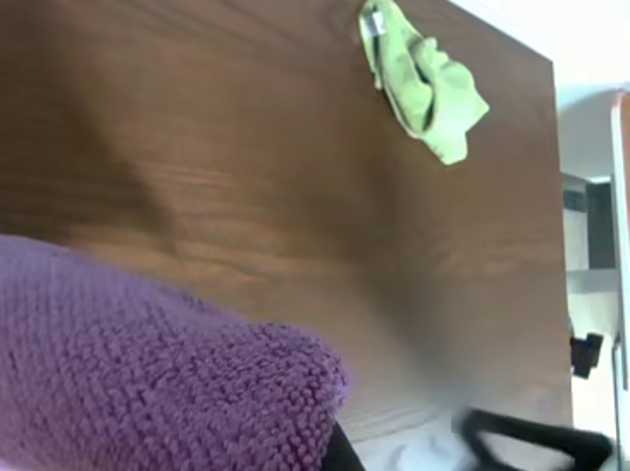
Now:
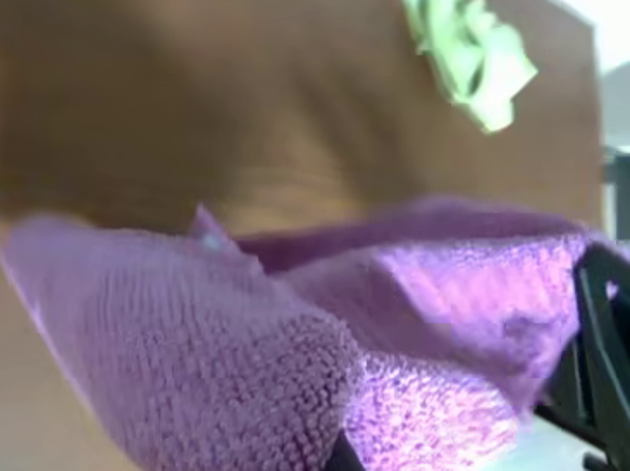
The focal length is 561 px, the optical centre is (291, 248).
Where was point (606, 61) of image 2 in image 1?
[562, 96]
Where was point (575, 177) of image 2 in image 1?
[534, 209]
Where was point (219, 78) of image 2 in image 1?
[170, 116]
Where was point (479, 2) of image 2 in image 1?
[430, 42]
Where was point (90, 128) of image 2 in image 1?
[37, 165]
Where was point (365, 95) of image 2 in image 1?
[319, 131]
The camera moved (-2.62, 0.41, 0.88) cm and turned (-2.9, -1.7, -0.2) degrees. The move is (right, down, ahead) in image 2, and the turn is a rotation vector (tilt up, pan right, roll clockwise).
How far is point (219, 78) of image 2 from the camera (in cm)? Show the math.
Same point in image 1: (170, 116)
Lens distortion: small
Without the rotation = (170, 116) rotated by (2.9, 1.7, 0.2) degrees = (186, 86)
Parallax in x = 186 − 219 = -33 px
Pixels from centre = 186 − 291 = -105 px
Depth = (focal length × move right − pixels from centre × move ahead) / parallax = (561 × (-2.62) − (-105) × 0.88) / (-33) = (-1469.82 − (-92.4)) / (-33) = -1377.42 / (-33) = 41.7 cm
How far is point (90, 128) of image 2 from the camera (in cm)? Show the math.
Same point in image 1: (37, 165)
Lens distortion: small
Without the rotation = (37, 165) rotated by (2.9, 1.7, 0.2) degrees = (55, 136)
Parallax in x = 55 − 90 = -35 px
Pixels from centre = 55 − 291 = -236 px
Depth = (focal length × move right − pixels from centre × move ahead) / parallax = (561 × (-2.62) − (-236) × 0.88) / (-35) = (-1469.82 − (-207.68)) / (-35) = -1262.14 / (-35) = 36.1 cm
